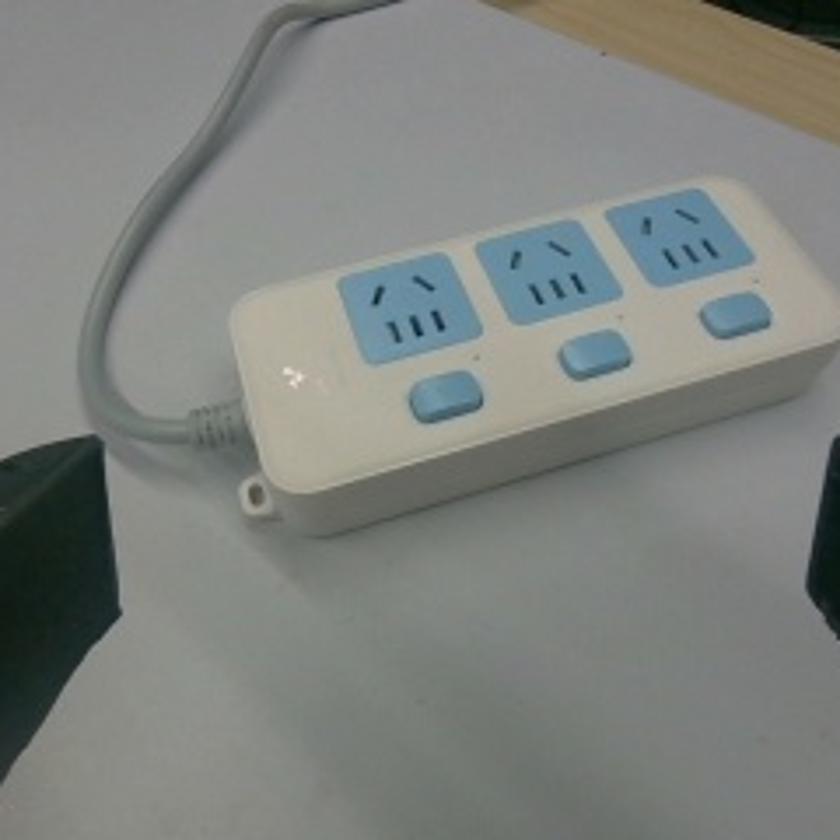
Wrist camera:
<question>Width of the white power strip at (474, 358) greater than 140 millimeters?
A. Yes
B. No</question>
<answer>B</answer>
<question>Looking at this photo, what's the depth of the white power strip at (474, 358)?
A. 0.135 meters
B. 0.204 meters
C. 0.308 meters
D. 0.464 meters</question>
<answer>B</answer>
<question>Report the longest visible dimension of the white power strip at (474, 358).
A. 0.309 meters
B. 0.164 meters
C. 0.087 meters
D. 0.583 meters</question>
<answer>B</answer>
